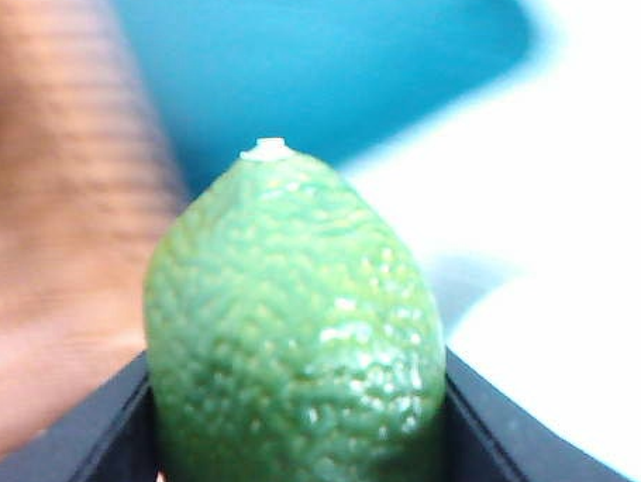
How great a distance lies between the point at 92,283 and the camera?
0.826 feet

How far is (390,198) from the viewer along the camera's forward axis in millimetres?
330

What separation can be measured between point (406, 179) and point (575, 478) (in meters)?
0.264

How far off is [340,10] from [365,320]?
290mm

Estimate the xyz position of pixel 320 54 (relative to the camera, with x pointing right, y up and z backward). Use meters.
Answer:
(0.000, 0.098, -0.332)

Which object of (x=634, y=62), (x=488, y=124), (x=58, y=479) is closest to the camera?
(x=58, y=479)

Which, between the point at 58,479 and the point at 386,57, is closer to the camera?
the point at 58,479

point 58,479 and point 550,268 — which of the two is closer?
point 58,479

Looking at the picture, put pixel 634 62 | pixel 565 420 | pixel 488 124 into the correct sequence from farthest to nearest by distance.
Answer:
1. pixel 634 62
2. pixel 488 124
3. pixel 565 420

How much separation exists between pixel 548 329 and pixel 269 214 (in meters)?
0.287

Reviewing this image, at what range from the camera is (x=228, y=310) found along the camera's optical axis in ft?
0.275

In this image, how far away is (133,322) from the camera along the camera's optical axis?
9.52 inches

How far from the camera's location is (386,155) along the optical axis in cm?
33.4

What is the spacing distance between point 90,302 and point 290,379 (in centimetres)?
19.3

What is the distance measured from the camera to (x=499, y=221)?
1.139ft

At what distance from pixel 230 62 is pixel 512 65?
165 millimetres

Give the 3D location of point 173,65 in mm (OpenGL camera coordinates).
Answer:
(-71, 86, -306)

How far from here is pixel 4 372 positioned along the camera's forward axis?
255 millimetres

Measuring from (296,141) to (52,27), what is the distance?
0.411 feet

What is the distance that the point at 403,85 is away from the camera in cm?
34.4

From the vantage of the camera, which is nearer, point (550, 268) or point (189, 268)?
point (189, 268)

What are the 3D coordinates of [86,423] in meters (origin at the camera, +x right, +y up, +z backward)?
(-0.033, -0.026, -0.091)

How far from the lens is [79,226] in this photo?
0.251 m
